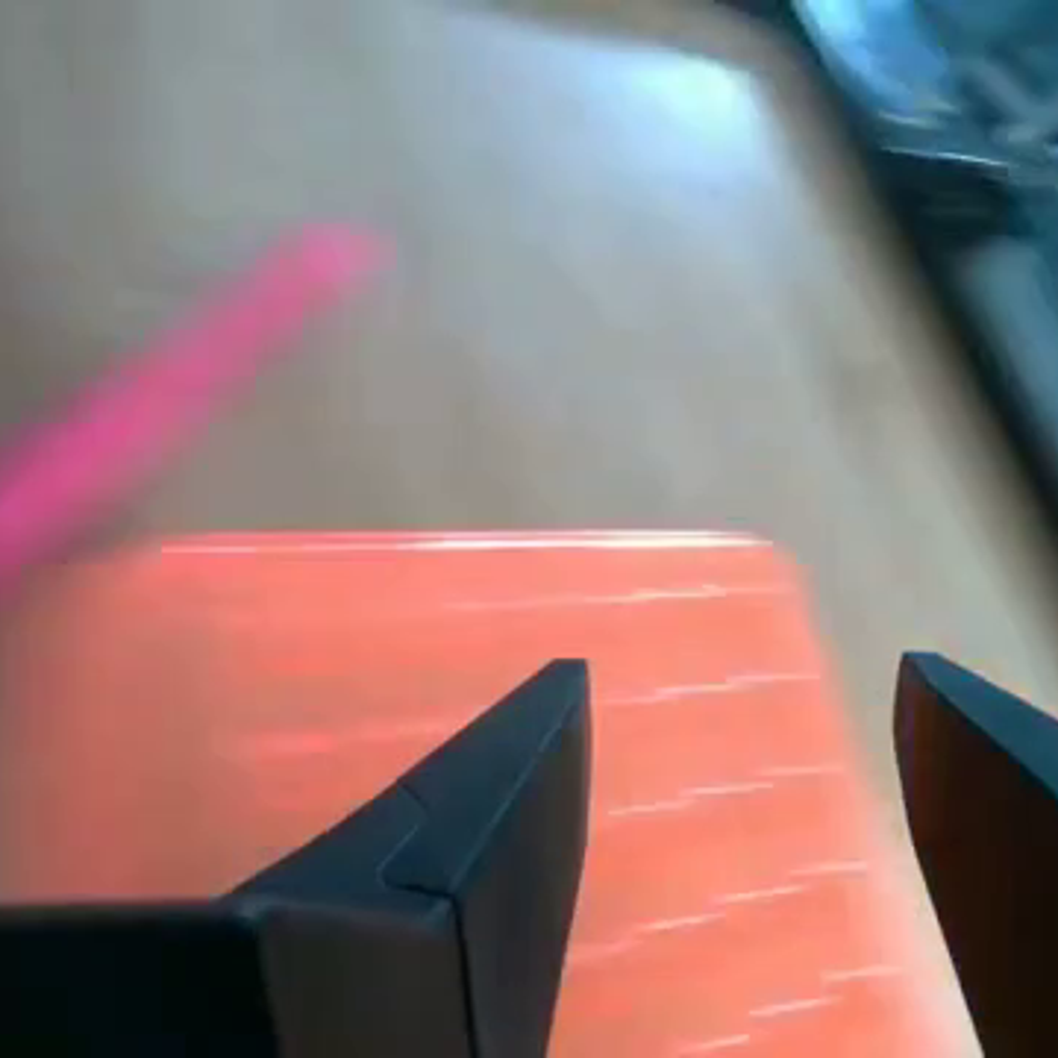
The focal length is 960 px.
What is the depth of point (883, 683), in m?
0.28
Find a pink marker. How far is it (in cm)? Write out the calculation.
Pixel: (39, 489)
Edge pixels: (92, 390), (151, 471)
Apparent size = sqrt((151 - 92)^2 + (471 - 390)^2) = 100 px
Physical size: about 1.9 cm
Depth = focal length * physical size / apparent size = 960 * 1.9 / 100 = 18.2 cm
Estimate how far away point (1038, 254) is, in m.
2.40
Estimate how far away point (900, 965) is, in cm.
23.2
